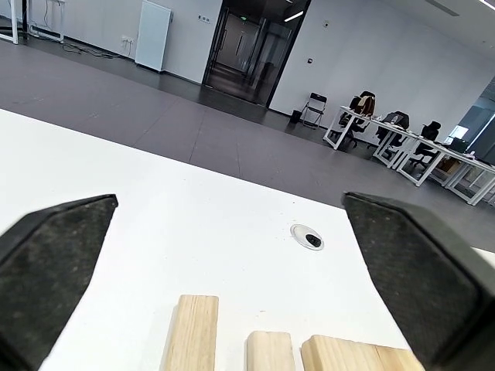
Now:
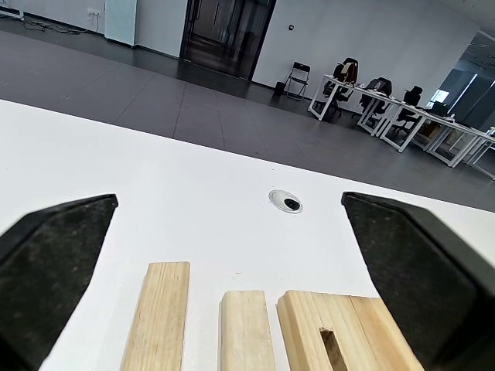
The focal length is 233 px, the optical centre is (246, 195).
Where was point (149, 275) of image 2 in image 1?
[181, 308]
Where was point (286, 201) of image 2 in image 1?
[307, 236]
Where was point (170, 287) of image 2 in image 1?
[200, 323]
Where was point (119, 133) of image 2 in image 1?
[152, 160]
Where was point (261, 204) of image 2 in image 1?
[282, 238]
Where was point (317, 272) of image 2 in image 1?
[339, 315]
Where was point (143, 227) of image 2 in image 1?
[173, 256]
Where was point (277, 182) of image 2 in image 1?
[298, 216]
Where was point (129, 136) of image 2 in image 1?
[161, 163]
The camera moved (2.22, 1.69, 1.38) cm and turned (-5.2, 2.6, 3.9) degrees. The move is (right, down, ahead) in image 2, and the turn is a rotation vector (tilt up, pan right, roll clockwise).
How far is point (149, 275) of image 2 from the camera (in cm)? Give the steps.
Same point in image 1: (181, 308)
Lens distortion: small
Corrected for the turn = (181, 308) rotated by (5.2, -2.6, -3.9) degrees = (179, 288)
Shift in x = 179 - 149 = 30 px
Pixels from centre = 179 - 246 = -67 px
Depth = (focal length × move right - pixels from centre × move ahead) / shift = (233 × 2.22 - (-67) × 1.38) / 30 = (517.26 - (-92.46)) / 30 = 609.72 / 30 = 20.3 cm
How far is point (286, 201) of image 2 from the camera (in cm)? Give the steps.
Same point in image 1: (307, 236)
Lens distortion: small
Corrected for the turn = (307, 236) rotated by (5.2, -2.6, -3.9) degrees = (297, 210)
Shift in x = 297 - 286 = 11 px
Pixels from centre = 297 - 246 = 51 px
Depth = (focal length × move right - pixels from centre × move ahead) / shift = (233 × 2.22 - 51 × 1.38) / 11 = (517.26 - 70.38) / 11 = 446.88 / 11 = 40.6 cm
